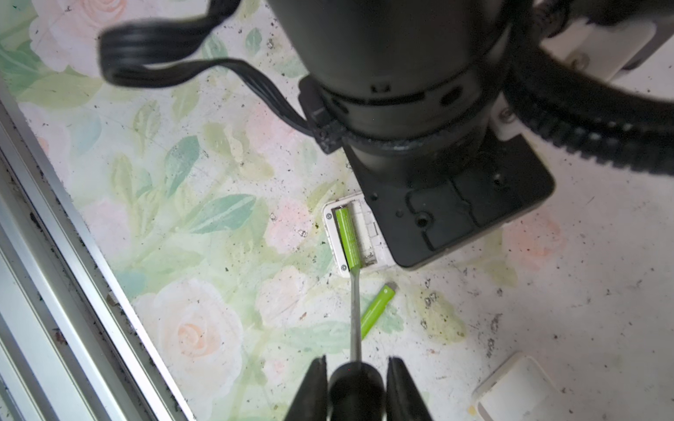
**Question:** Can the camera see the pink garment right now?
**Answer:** no

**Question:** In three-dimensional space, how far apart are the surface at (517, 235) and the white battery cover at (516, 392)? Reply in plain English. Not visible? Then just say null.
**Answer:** Looks like 10.8 cm.

